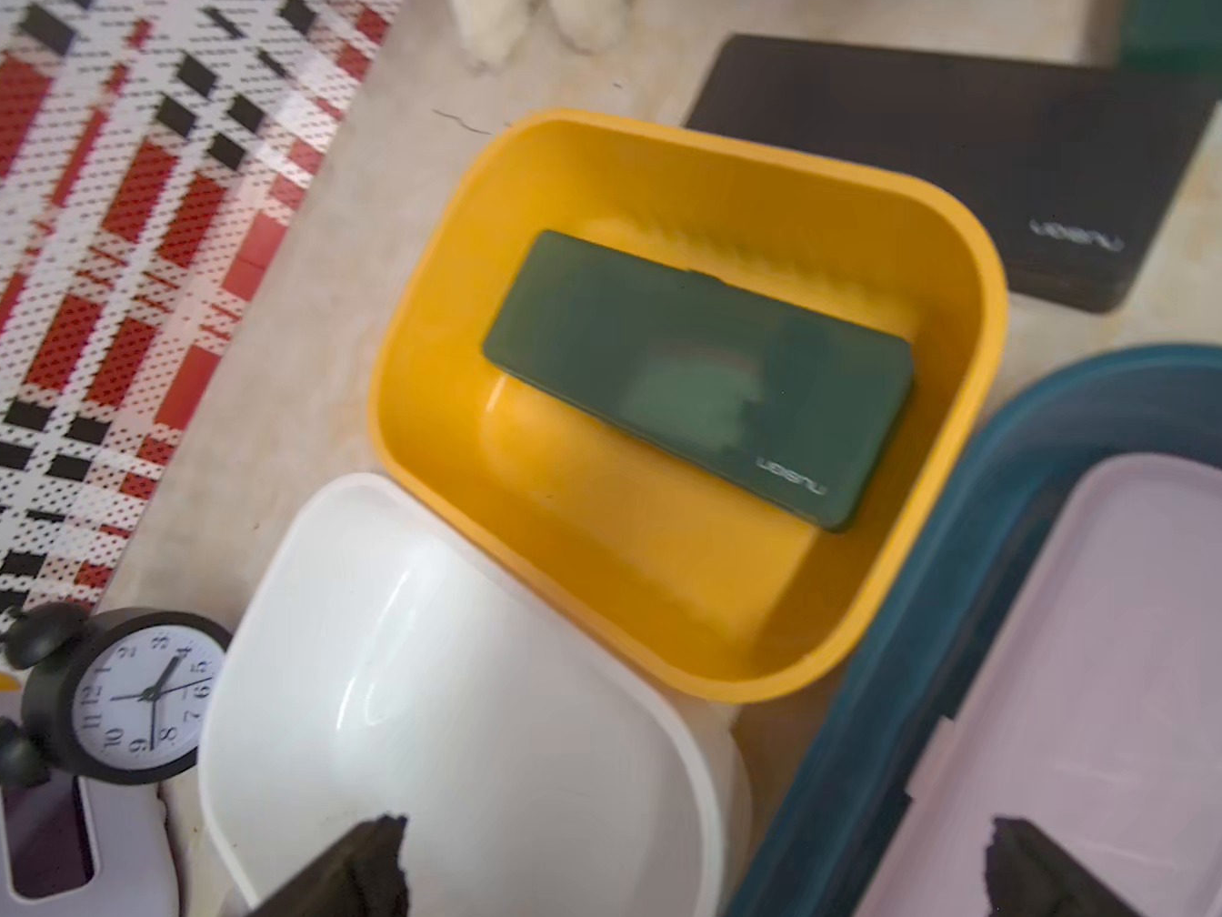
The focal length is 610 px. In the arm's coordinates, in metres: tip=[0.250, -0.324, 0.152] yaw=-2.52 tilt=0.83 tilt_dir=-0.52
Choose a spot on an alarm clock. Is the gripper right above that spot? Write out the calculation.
Alarm clock: pixel (136, 697)
Spot straight below the gripper: (806, 783)
Gap right in the image: about -0.368 m
Gap up in the image: about 0.020 m
Image right, in the arm's axes = (cos(yaw), sin(yaw)) = (cos(-2.52), sin(-2.52)) = (-0.813, -0.582)
Image up, in the arm's axes = (-sin(yaw), cos(yaw)) = (0.582, -0.813)
Move = gap right * image right + gap up * image up = -0.368 * (-0.813, -0.582) + 0.020 * (0.582, -0.813) = (0.311, 0.198) m
New position = tip + move = (0.250, -0.324) + (0.311, 0.198) = (0.561, -0.126) m
Length of the move = sqrt(0.311^2 + 0.198^2) = 0.369 m
Lined up (within 0.02 m)? 0.369 >= 0.02, so no
